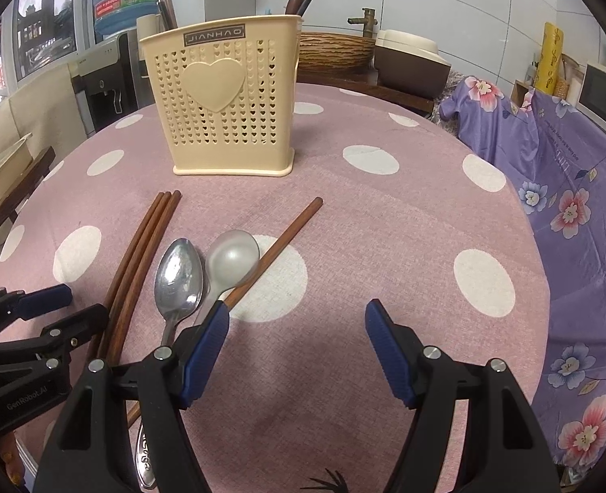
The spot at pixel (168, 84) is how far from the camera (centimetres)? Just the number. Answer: 16.2
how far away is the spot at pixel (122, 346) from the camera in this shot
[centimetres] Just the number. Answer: 12.0
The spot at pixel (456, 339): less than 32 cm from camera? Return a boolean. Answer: true
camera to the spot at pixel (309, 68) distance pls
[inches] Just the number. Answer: 25.5
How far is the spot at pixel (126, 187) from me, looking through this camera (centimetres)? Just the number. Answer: 22.8
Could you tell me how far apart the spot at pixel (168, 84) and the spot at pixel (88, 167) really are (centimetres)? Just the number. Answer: 24.3
